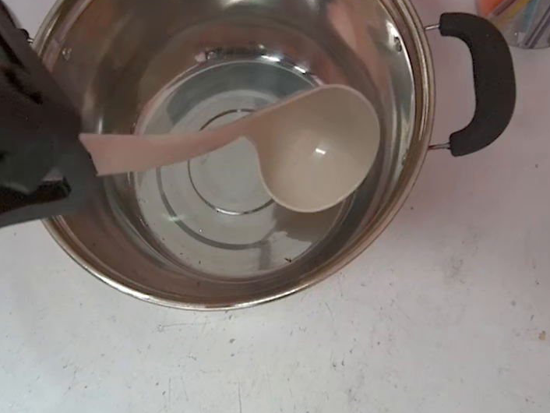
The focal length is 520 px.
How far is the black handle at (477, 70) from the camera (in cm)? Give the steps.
True size ≈ 7.7 cm
Opposite edges: (472, 14), (484, 147)
Apparent size = √((484 - 472)² + (147 - 14)²) = 134 px
Distance = focal length · true size / apparent size = 520 · 7.7 / 134 = 29.9 cm
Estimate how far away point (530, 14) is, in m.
0.414
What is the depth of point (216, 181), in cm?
44.0
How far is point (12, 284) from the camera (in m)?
0.430
